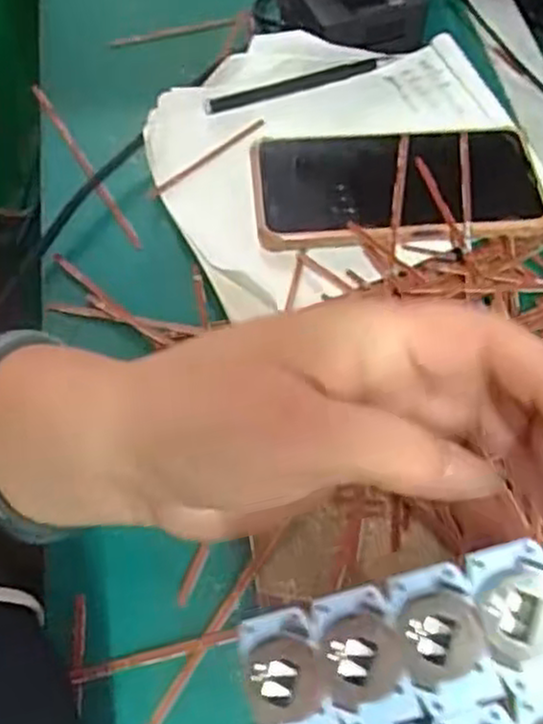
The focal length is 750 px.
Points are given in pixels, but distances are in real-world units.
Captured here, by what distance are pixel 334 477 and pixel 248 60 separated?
34.4cm

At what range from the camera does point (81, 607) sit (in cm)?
31.3

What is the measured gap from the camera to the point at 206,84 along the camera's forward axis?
452 mm

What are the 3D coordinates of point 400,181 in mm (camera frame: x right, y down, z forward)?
(73, -101, 416)

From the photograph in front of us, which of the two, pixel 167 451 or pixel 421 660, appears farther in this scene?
pixel 167 451

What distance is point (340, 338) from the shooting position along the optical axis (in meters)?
0.205

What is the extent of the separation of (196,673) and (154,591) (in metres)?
0.037

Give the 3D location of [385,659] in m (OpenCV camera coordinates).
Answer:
(0.025, 0.064, 0.162)

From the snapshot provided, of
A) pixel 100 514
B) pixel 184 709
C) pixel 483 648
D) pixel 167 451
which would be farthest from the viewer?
pixel 184 709

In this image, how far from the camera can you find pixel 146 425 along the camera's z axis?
206 mm

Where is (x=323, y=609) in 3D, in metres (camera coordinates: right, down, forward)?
(0.012, 0.055, 0.168)

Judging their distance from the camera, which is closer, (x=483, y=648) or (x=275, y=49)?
(x=483, y=648)

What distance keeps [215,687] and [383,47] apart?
1.281ft

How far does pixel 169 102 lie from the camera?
0.443 metres

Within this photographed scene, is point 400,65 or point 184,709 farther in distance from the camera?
point 400,65

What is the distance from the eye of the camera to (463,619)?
15.7 centimetres

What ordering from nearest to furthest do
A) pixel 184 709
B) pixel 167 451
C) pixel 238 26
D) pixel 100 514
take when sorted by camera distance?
1. pixel 167 451
2. pixel 100 514
3. pixel 184 709
4. pixel 238 26

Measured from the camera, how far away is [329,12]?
1.527ft

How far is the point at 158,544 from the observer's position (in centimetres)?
32.5

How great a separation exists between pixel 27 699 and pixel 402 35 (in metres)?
0.425

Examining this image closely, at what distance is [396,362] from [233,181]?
24.7 centimetres

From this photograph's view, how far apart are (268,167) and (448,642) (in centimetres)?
32.7

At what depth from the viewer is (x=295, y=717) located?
16.6cm
